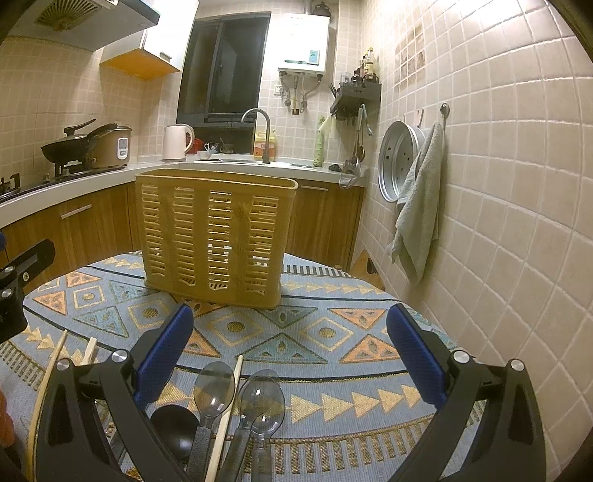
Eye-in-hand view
In this image, which is closer: the surface at (468, 142) or the surface at (306, 116)?
The surface at (468, 142).
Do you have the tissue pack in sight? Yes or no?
No.
Can you see a metal steamer tray? Yes or no?
Yes.
Which is farther from the spot the photo was taken from, the surface at (254, 260) or the green towel?
The green towel.
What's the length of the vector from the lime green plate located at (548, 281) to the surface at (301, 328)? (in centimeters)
I can't see the lime green plate here.
Depth to the surface at (494, 268), please. (in centimeters)
About 30.4 cm.
